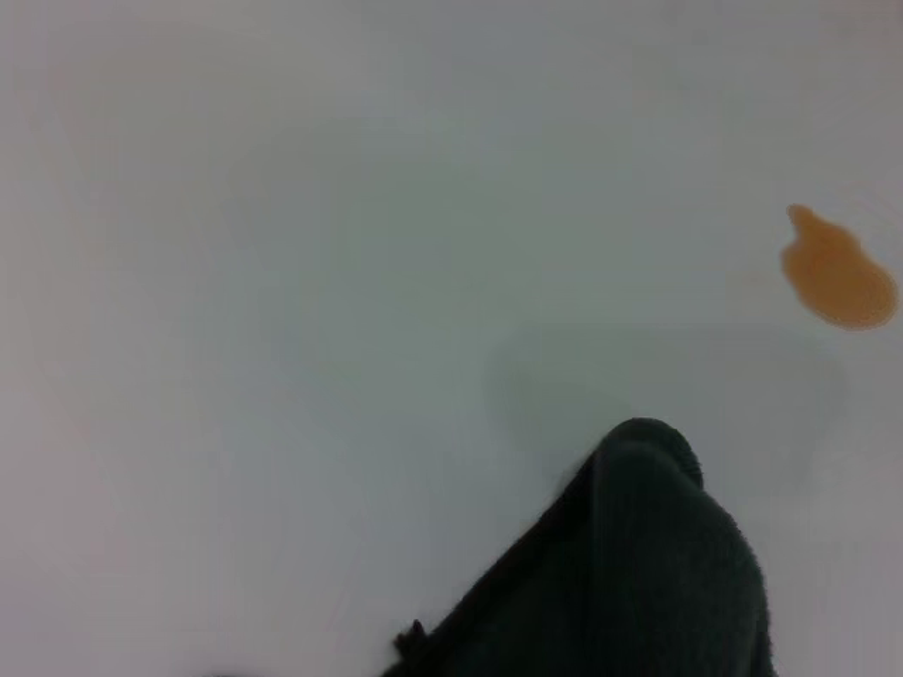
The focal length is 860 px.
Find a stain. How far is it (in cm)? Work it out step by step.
Pixel: (840, 275)
Endpoints: (795, 233), (881, 326)
Span in the image = sqrt((881 - 795)^2 + (326 - 233)^2) = 127 px
Actual span: about 4.2 cm
Distance = focal length * actual span / span in the image = 860 * 4.2 / 127 = 28.4 cm
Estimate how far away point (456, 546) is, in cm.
21.4
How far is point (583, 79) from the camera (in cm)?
33.5
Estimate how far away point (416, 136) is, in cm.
30.8
